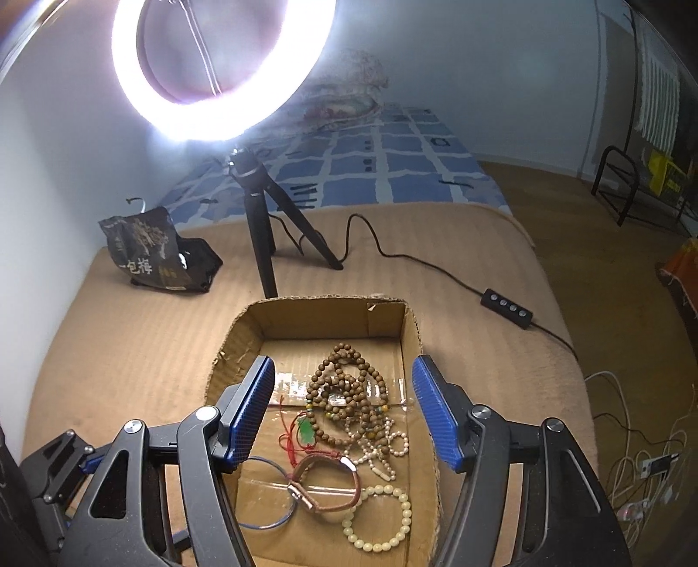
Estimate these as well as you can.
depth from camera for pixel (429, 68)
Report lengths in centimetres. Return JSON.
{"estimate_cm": 96.8}

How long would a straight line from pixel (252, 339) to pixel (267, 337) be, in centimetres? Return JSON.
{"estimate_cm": 2.4}

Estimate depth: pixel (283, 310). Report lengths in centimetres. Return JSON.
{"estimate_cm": 26.4}

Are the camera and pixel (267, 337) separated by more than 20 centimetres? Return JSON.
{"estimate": true}

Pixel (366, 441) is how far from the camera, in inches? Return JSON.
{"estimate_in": 8.3}

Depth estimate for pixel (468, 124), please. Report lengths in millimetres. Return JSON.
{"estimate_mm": 1180}

